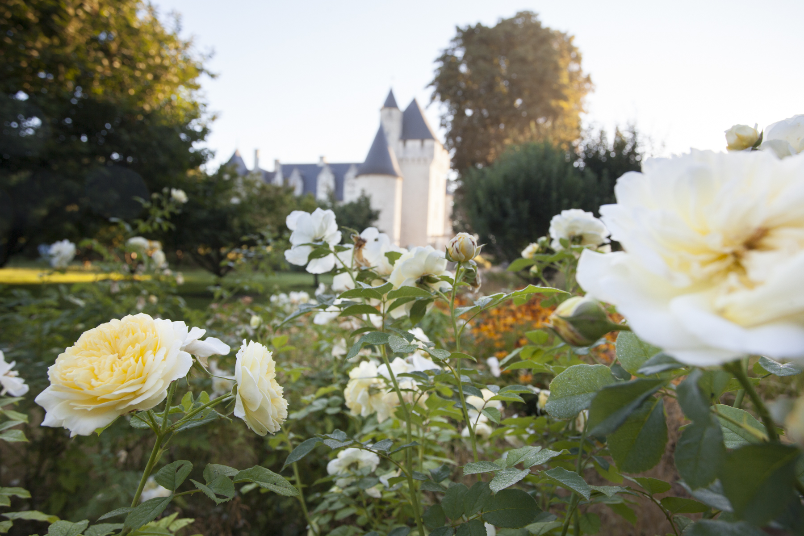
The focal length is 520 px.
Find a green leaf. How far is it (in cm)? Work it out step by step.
Pixel: (619, 404)
Endpoints: (588, 427), (659, 379)
Size in pixels = √((659 − 588)² + (427 − 379)²) = 86 px
True size ≈ 4.0 cm
Depth = focal length × true size ÷ size in pixels = 520 × 4.0 ÷ 86 = 24.2 cm
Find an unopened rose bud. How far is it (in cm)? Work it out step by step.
Pixel: (581, 321)
Endpoints: (550, 317), (627, 327)
Size in pixels = √((627 − 550)² + (327 − 317)²) = 78 px
True size ≈ 3.6 cm
Depth = focal length × true size ÷ size in pixels = 520 × 3.6 ÷ 78 = 24.0 cm
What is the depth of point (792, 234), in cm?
19.6
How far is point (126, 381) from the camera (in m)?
0.32
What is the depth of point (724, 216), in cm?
20.0
